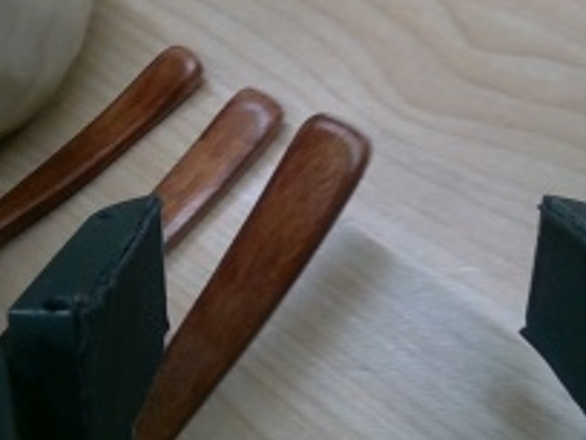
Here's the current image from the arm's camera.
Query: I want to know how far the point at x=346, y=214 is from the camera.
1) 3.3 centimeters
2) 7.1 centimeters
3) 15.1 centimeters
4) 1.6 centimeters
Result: 3)
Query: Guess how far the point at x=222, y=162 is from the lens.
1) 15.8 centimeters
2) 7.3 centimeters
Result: 1)
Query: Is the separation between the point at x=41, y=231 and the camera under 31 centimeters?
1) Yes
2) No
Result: 1)
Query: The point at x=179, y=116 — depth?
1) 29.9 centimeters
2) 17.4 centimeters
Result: 2)
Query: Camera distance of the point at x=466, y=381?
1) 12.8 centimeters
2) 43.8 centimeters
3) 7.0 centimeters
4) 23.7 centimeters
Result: 1)
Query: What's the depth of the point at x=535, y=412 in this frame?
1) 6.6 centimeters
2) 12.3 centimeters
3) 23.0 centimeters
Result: 2)
